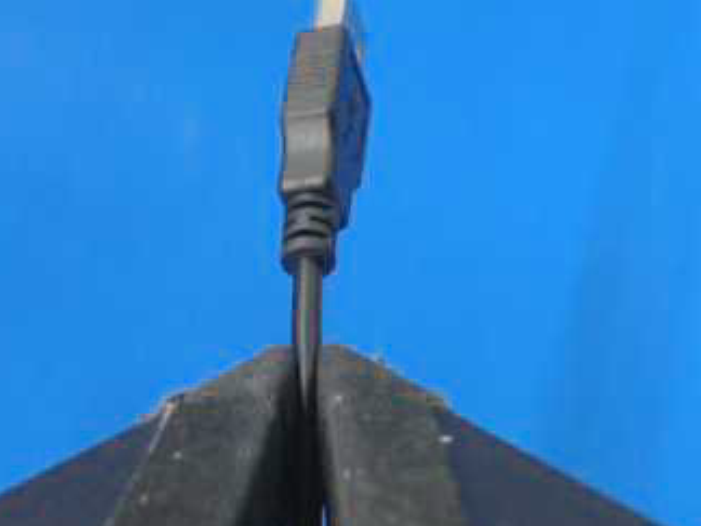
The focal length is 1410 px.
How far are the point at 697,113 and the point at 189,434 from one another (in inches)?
7.55

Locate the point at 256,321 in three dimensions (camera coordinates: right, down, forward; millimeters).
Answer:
(-17, 11, 256)

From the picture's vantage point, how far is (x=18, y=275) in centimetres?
25.9

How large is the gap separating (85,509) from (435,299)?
16.9cm

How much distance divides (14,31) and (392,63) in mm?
78

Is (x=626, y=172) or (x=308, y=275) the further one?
(x=626, y=172)

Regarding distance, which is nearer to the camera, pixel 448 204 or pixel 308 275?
pixel 308 275

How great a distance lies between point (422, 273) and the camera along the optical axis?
0.862ft

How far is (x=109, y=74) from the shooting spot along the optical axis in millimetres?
284

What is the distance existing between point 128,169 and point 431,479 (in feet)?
0.591

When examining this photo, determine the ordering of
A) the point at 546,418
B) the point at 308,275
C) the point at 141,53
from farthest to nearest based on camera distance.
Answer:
the point at 141,53
the point at 546,418
the point at 308,275

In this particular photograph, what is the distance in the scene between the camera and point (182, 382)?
249mm

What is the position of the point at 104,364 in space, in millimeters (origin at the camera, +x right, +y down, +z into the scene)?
(-44, 18, 250)

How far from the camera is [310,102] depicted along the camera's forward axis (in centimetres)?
16.7

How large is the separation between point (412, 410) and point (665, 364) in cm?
14.1

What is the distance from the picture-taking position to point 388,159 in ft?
0.905

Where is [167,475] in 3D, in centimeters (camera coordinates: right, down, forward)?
(-1.4, 1.6, 10.3)

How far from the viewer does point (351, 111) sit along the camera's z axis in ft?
0.573

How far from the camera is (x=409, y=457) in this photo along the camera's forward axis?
108mm

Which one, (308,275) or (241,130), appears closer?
(308,275)

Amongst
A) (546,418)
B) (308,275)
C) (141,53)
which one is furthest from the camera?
(141,53)

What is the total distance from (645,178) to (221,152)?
0.270 feet

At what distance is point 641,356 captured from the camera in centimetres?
25.6
